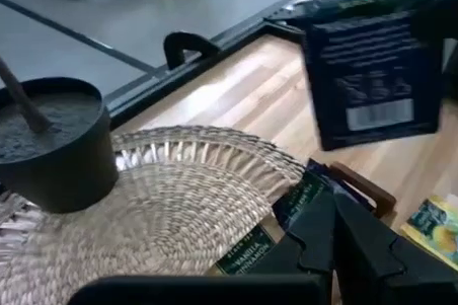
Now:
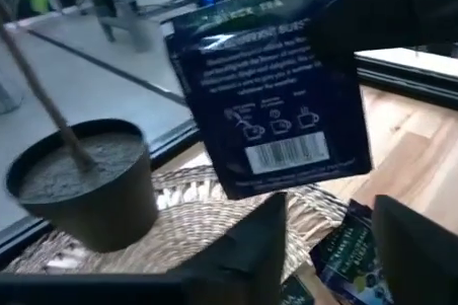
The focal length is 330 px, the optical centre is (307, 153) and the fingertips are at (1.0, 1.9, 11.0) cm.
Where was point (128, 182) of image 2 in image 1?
[89, 144]
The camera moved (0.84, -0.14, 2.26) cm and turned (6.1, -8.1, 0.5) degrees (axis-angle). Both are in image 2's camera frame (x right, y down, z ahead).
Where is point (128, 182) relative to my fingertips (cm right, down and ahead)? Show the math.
In image 1: (89, 144)
Lens distortion: small
Without the rotation = (89, 144) rotated by (-6.1, 8.1, -0.5) degrees = (150, 180)
Shift in x = 150 − 128 = 22 px
Pixels from centre = 150 − 307 = -157 px
Depth = (focal length × move right − pixels from centre × move ahead) / shift = (330 × 0.84 − (-157) × 2.26) / 22 = (277.2 − (-354.82)) / 22 = 632.02 / 22 = 28.7 cm
Right of the camera ≈ -15.8 cm
Down from the camera ≈ 2.5 cm
From the fingertips = (right, down, depth) − fingertips = (-15.8, 2.5, 28.7) − (1.0, 1.9, 11.0) = (-16.8, 0.6, 17.7) cm
Between the fingers? no
